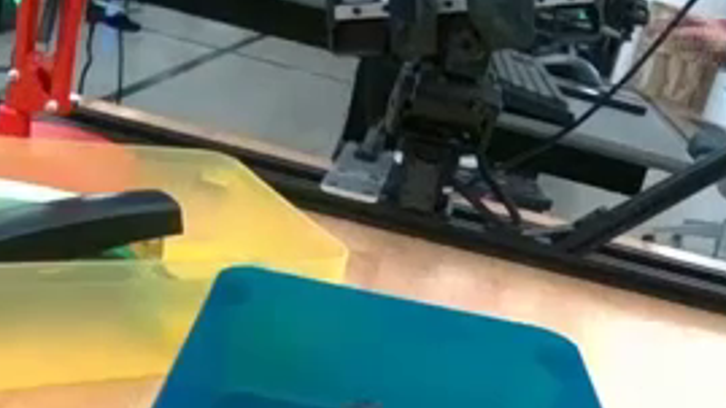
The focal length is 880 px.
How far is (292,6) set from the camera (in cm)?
110.0

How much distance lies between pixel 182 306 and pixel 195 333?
0.074 meters

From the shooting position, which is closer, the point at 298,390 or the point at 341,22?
the point at 298,390

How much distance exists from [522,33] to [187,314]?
0.269 meters

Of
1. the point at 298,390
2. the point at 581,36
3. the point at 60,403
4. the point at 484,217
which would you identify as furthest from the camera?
the point at 484,217

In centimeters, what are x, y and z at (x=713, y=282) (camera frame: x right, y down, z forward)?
(32.8, 7.2, 78.0)

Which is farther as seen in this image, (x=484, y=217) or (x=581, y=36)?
(x=484, y=217)

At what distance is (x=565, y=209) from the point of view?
1.081m

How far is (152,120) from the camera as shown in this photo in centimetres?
87.2

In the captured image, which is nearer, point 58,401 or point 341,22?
point 58,401

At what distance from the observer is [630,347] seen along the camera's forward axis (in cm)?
62.8

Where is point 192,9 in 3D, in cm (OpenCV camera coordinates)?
(-20.3, -23.6, 113.2)

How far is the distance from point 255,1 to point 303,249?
0.642m

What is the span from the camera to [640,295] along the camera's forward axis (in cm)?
74.1

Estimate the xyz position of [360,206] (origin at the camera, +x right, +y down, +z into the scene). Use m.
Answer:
(0.000, 0.003, 0.761)

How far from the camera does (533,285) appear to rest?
2.336 ft

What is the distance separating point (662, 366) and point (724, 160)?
0.207 meters

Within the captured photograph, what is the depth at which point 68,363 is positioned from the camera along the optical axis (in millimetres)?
431

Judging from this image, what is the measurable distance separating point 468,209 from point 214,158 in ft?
0.846

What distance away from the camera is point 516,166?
1051 millimetres

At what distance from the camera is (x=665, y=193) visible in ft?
2.395

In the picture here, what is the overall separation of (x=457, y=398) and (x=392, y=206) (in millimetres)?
321

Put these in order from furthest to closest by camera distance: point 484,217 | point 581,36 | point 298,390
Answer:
point 484,217
point 581,36
point 298,390
